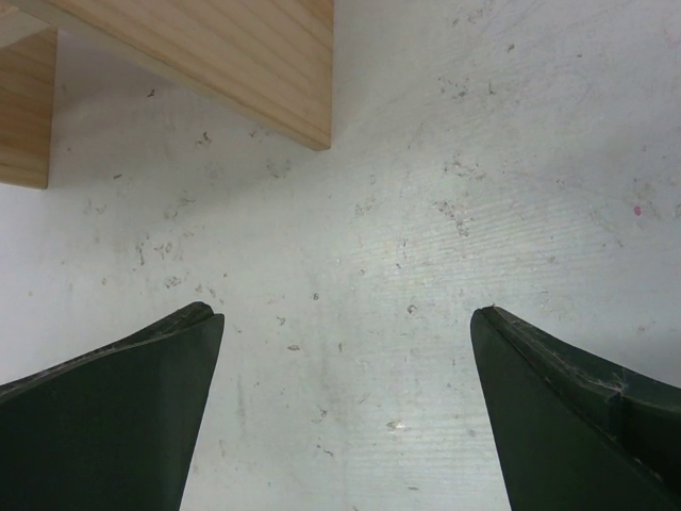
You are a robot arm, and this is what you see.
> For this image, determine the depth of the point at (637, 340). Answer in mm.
252 millimeters
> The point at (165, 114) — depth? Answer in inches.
18.0 inches
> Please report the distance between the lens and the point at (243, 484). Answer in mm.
380 millimeters
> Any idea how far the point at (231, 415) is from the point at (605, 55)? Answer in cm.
37.8 centimeters
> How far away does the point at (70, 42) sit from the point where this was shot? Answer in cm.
55.0 centimeters
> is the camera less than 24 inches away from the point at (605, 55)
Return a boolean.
true
